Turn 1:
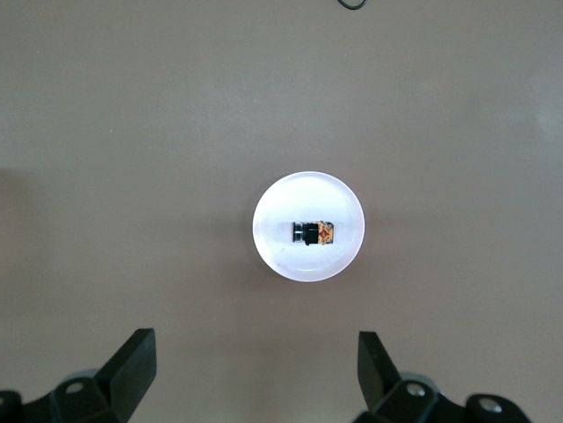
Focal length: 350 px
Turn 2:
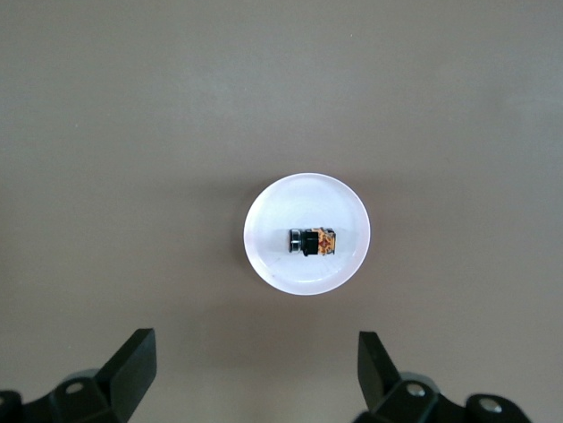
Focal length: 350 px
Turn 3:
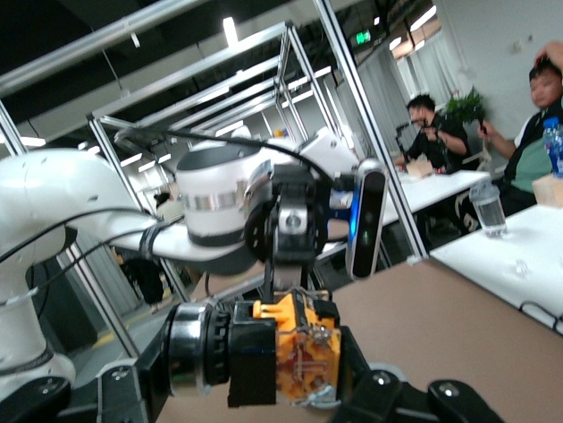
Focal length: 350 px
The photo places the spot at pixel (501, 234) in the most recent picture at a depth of 1199 mm.
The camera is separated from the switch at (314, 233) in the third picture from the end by 562 mm.
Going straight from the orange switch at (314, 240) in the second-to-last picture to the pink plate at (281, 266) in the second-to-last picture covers 72 mm.
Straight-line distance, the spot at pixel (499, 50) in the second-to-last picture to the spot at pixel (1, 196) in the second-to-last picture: 734 mm.
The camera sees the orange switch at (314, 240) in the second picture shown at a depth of 495 mm.
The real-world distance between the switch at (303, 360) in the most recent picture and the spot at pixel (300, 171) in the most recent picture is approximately 199 mm.
